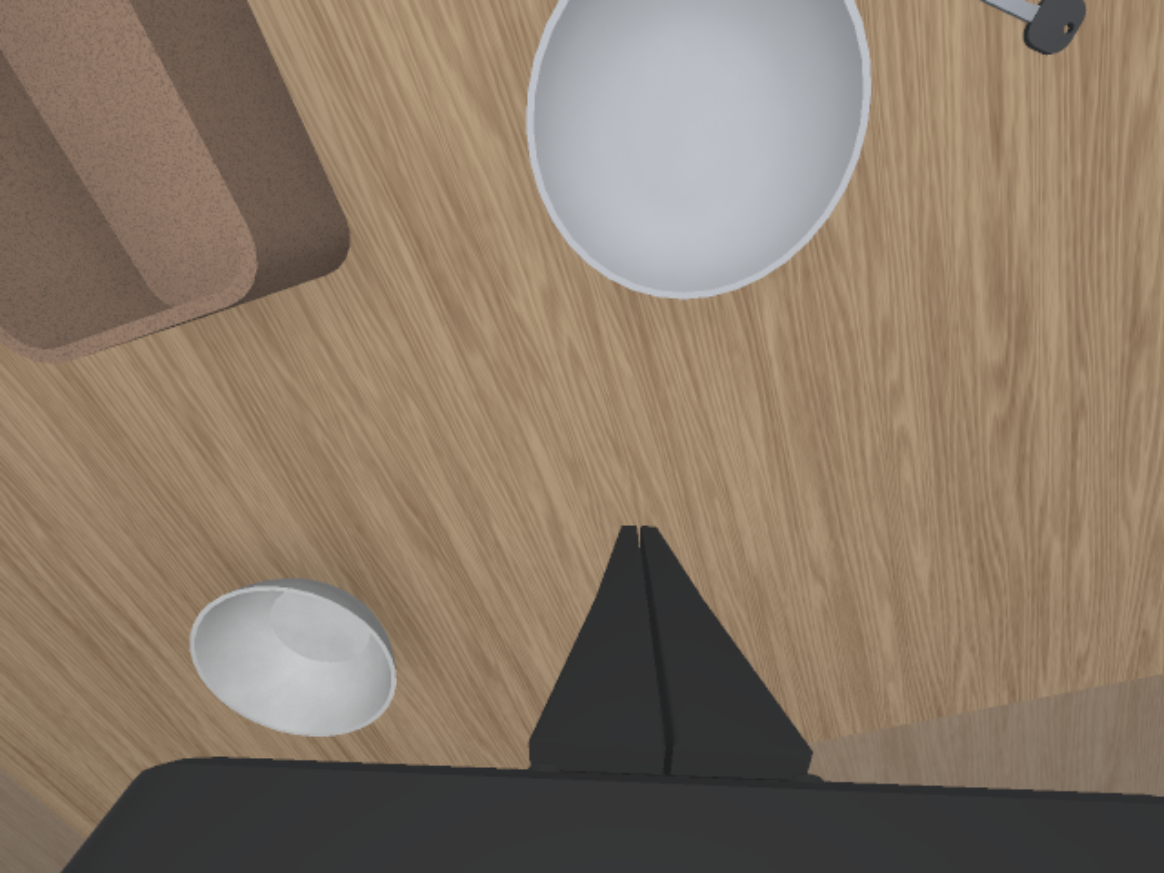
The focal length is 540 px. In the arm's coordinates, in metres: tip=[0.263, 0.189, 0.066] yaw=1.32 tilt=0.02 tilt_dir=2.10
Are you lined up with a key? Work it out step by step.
Key: at (1044, 20)
Going straight down, the gripper lands at: (618, 362)
Offset right in the image ≈ 0.172 m
Offset up in the image ≈ 0.148 m
Image right, in the arm's axes = (cos(yaw), sin(yaw)) = (cos(1.32), sin(1.32)) = (0.248, 0.969)
Image up, in the arm's axes = (-sin(yaw), cos(yaw)) = (-0.969, 0.248)
Move = offset right · image right + offset up · image up = 0.172 · (0.248, 0.969) + 0.148 · (-0.969, 0.248) = (-0.101, 0.203) m
Goal = tip + move = (0.263, 0.189) + (-0.101, 0.203) = (0.162, 0.392) m
Length of the move = √((-0.101)² + 0.203²) = 0.227 m
Lined up (within 0.02 m)? 0.227 ≥ 0.02, so no
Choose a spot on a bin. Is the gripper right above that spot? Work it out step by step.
Bin: at (133, 180)
Going straight down, the gripper lands at: (618, 362)
Offset right in the image ≈ -0.232 m
Offset up in the image ≈ 0.088 m
Image right, in the arm's axes = (cos(yaw), sin(yaw)) = (cos(1.32), sin(1.32)) = (0.248, 0.969)
Image up, in the arm's axes = (-sin(yaw), cos(yaw)) = (-0.969, 0.248)
Move = offset right · image right + offset up · image up = -0.232 · (0.248, 0.969) + 0.088 · (-0.969, 0.248) = (-0.143, -0.203) m
Goal = tip + move = (0.263, 0.189) + (-0.143, -0.203) = (0.120, -0.014) m
Length of the move = √((-0.143)² + (-0.203)²) = 0.248 m
Lined up (within 0.02 m)? 0.248 ≥ 0.02, so no
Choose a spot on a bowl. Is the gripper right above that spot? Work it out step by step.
Bowl: at (695, 133)
Going straight down, the gripper lands at: (618, 362)
Offset right in the image ≈ 0.031 m
Offset up in the image ≈ 0.107 m
Image right, in the arm's axes = (cos(yaw), sin(yaw)) = (cos(1.32), sin(1.32)) = (0.248, 0.969)
Image up, in the arm's axes = (-sin(yaw), cos(yaw)) = (-0.969, 0.248)
Move = offset right · image right + offset up · image up = 0.031 · (0.248, 0.969) + 0.107 · (-0.969, 0.248) = (-0.096, 0.057) m
Goal = tip + move = (0.263, 0.189) + (-0.096, 0.057) = (0.167, 0.246) m
Length of the move = √((-0.096)² + 0.057²) = 0.112 m
Lined up (within 0.02 m)? 0.112 ≥ 0.02, so no
